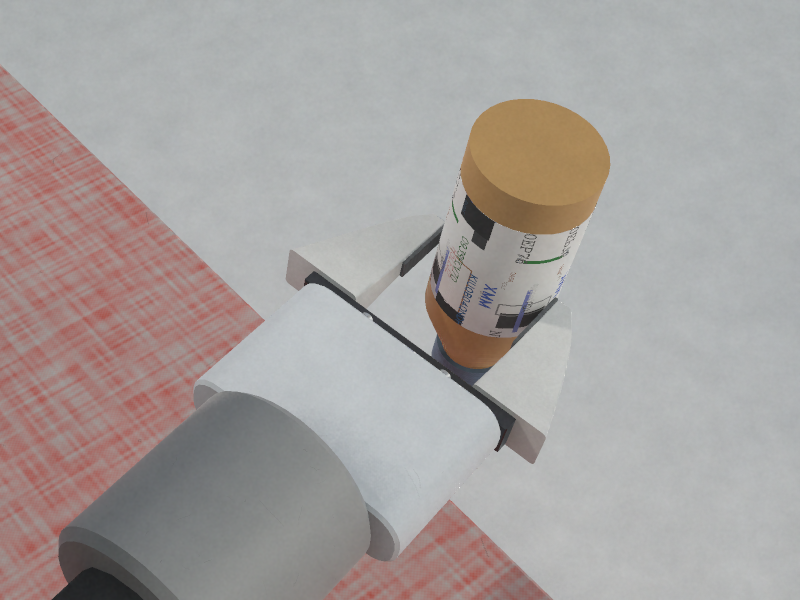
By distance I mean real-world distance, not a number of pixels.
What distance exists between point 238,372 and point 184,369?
0.664ft

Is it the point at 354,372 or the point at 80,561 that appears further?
the point at 354,372

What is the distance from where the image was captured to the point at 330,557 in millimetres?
403

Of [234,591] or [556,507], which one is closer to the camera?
[234,591]

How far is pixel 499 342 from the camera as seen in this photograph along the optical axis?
1.634 ft

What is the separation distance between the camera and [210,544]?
0.378 metres

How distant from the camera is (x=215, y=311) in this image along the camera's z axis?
0.660 metres

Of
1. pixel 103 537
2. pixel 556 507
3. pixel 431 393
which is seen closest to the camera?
pixel 103 537

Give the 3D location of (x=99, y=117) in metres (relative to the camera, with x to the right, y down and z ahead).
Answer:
(-0.455, -0.276, 2.033)

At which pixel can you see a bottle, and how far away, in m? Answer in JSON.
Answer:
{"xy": [511, 228], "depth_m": 0.447}

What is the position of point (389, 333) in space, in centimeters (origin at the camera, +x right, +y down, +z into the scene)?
(-0.4, 1.1, 45.8)

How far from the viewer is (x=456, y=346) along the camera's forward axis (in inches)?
19.95

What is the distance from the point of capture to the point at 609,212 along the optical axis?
6.202ft

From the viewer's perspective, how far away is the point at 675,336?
1727 mm

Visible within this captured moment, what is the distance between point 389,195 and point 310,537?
5.032 ft

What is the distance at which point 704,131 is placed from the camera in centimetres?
201.6

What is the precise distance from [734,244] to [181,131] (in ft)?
2.702

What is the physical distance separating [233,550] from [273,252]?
1463 mm
